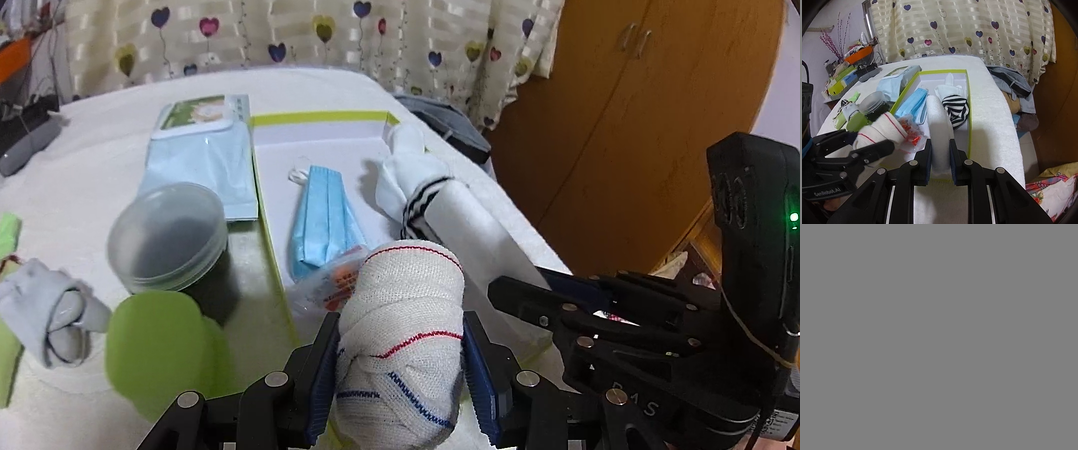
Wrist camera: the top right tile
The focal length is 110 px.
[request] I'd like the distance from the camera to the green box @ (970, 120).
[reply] 15.6 cm
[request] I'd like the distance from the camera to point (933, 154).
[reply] 10.6 cm
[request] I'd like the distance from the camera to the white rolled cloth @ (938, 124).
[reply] 11.9 cm
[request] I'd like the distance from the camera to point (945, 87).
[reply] 18.9 cm
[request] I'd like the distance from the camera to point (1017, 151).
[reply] 13.8 cm
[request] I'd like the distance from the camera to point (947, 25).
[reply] 48.5 cm
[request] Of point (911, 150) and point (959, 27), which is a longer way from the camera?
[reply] point (959, 27)
